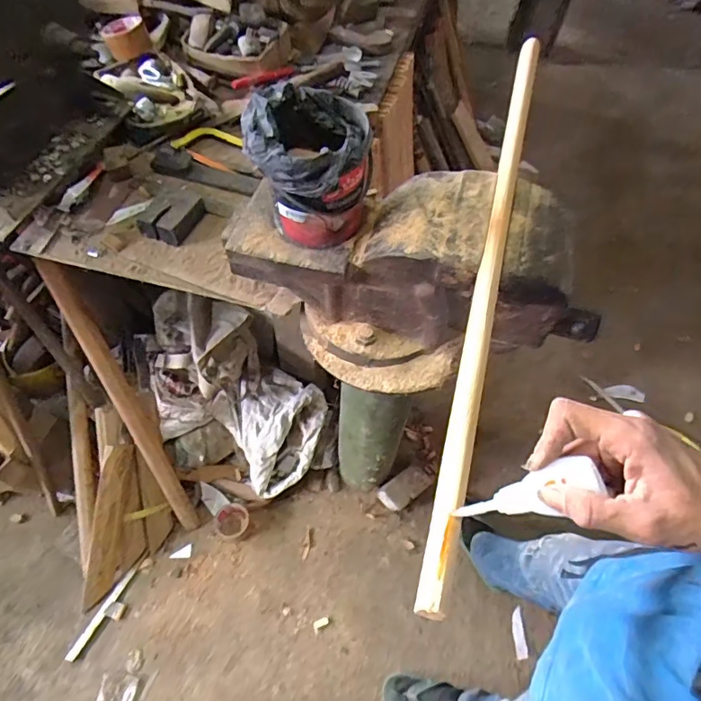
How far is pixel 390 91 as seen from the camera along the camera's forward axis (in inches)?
43.83

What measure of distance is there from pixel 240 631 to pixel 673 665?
1056 millimetres

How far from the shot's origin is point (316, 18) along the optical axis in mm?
1126

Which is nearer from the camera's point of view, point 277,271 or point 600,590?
point 600,590

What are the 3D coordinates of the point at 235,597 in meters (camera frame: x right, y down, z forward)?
(-0.274, 0.589, 1.195)

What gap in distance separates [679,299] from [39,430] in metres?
2.197

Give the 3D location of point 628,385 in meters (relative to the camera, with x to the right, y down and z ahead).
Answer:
(0.899, 0.115, 1.619)

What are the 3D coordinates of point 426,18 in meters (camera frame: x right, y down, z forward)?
(0.236, -1.032, 1.555)

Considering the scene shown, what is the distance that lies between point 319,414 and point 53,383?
67.8cm

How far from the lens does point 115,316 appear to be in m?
1.196

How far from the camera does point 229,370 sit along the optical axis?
1.088 m

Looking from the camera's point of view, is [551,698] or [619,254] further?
[619,254]

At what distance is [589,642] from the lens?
43.8cm

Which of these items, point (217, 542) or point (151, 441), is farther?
point (217, 542)

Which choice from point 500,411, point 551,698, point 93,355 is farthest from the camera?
point 500,411

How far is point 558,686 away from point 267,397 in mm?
875

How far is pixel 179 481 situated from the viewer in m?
1.214

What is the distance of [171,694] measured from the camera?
1.095 m

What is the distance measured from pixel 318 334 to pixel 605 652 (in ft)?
1.558

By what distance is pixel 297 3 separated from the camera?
1.094 meters

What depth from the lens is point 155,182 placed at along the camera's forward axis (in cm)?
88.1

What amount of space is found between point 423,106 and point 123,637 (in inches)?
66.37

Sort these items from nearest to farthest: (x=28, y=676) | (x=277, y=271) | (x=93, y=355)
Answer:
1. (x=277, y=271)
2. (x=93, y=355)
3. (x=28, y=676)
